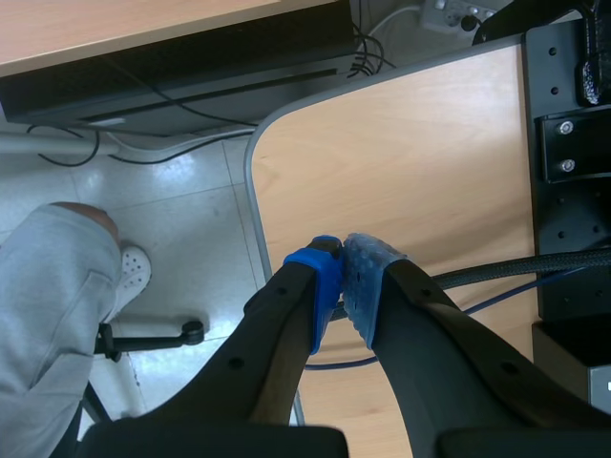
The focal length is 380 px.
[request] Report the depth value at pixel column 345, row 137. (Unit: millimetres) Answer in a sentence.
[reply] Pixel column 345, row 137 has a depth from the camera of 321 millimeters.
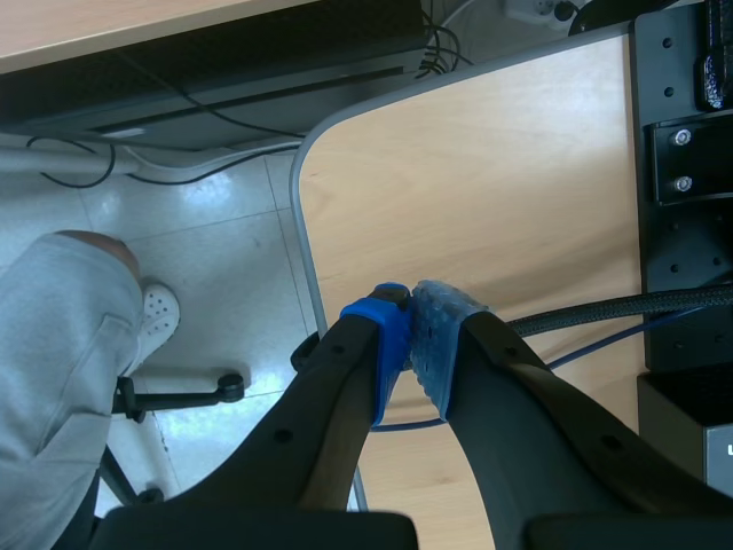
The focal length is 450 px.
[request] Report the depth value at pixel column 518, row 369. (Unit: millimetres) Answer in a sentence.
[reply] Pixel column 518, row 369 has a depth from the camera of 82 millimeters.
